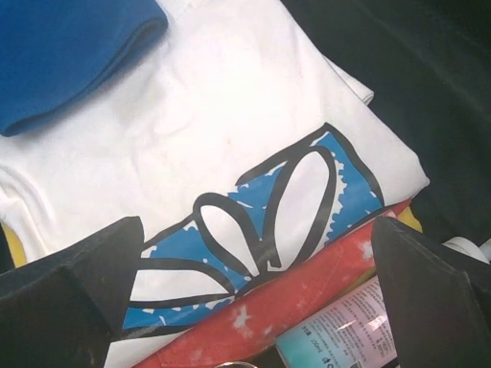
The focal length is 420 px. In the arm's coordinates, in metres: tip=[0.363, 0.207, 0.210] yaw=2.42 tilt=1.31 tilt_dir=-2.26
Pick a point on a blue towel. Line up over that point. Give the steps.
Blue towel: at (41, 14)
Going straight down, the gripper lands at: (280, 279)
Gap right in the image ≈ -0.159 m
Gap up in the image ≈ 0.181 m
Image right, in the arm's axes = (cos(yaw), sin(yaw)) = (cos(2.42), sin(2.42)) = (-0.751, 0.661)
Image up, in the arm's axes = (-sin(yaw), cos(yaw)) = (-0.661, -0.751)
Move = gap right × image right + gap up × image up = -0.159 × (-0.751, 0.661) + 0.181 × (-0.661, -0.751) = (0.000, -0.241) m
Target = tip + move = (0.363, 0.207) + (0.000, -0.241) = (0.363, -0.034) m
Length of the move = √(0.000² + (-0.241)²) = 0.241 m
Lined up before the move (within 0.02 m)? 0.241 ≥ 0.02, so no
